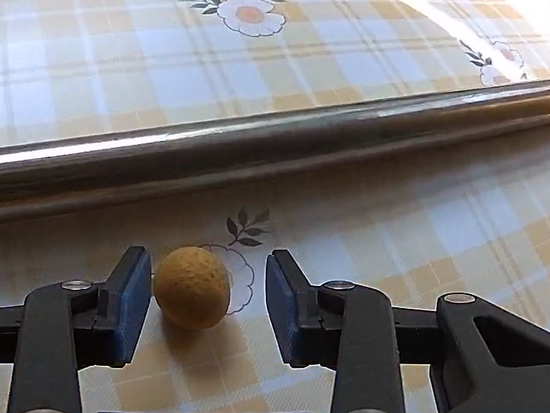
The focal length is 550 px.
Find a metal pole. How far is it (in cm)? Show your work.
Pixel: (176, 159)
Opposite edges: (162, 127), (171, 195)
Apparent size = √((171 - 162)² + (195 - 127)²) = 69 px
Physical size ≈ 2.6 cm
Depth = focal length · physical size / apparent size = 550 · 2.6 / 69 = 20.7 cm
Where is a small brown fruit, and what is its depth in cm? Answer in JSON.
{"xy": [193, 289], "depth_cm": 17.7}
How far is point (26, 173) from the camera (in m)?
0.19
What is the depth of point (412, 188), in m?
0.25
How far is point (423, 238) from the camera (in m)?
0.23
